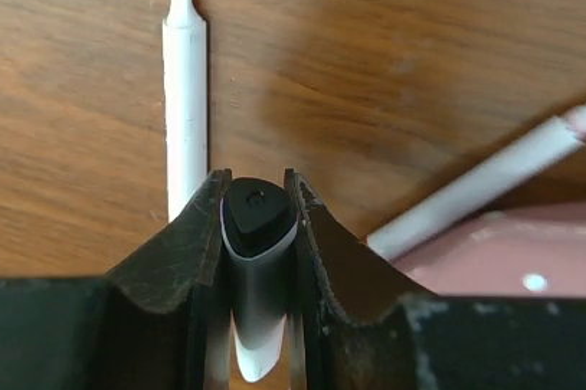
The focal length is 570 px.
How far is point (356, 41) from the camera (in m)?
0.16
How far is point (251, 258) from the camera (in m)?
0.10
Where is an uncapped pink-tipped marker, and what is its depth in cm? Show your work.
Pixel: (498, 179)
Endpoints: (489, 157), (510, 191)
Size in the image = √((510 − 489)² + (191 − 157)²) = 40 px
Physical size ≈ 1.1 cm
Distance from the camera = focal length × physical size ÷ size in the image = 570 × 1.1 ÷ 40 = 15.7 cm
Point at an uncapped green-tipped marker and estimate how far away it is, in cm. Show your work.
Pixel: (183, 85)
Endpoints: (163, 84), (209, 83)
Size in the image = √((209 − 163)² + (84 − 83)²) = 46 px
Physical size ≈ 1.4 cm
Distance from the camera = focal length × physical size ÷ size in the image = 570 × 1.4 ÷ 46 = 17.3 cm
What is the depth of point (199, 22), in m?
0.16
